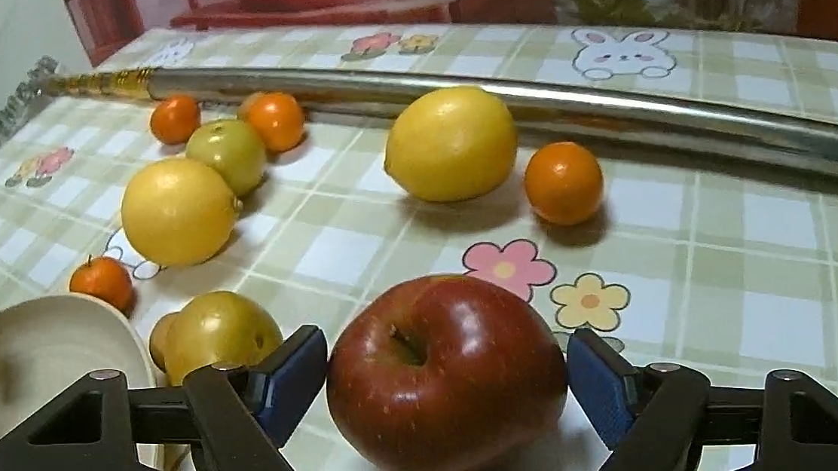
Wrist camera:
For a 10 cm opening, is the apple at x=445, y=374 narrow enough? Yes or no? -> Yes.
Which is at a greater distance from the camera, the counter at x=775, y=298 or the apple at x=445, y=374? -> counter
